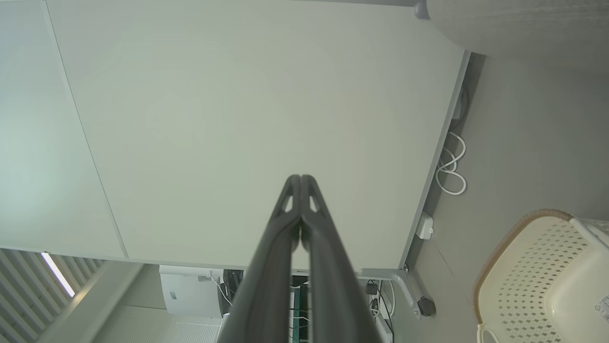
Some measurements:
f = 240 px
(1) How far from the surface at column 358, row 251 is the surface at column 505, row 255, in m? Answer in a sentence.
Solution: The surface at column 358, row 251 lies at a distance from the surface at column 505, row 255 of about 0.599 metres.
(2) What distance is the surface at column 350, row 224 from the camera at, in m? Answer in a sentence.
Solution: In this image, the depth of the surface at column 350, row 224 is roughly 0.894 metres.
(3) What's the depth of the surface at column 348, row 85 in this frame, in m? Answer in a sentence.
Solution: Along the camera's viewing axis, the surface at column 348, row 85 is 0.667 metres out.
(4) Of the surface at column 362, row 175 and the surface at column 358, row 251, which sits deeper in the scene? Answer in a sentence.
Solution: Of the surface at column 362, row 175 and the surface at column 358, row 251, the more distant from the viewpoint is the surface at column 358, row 251.
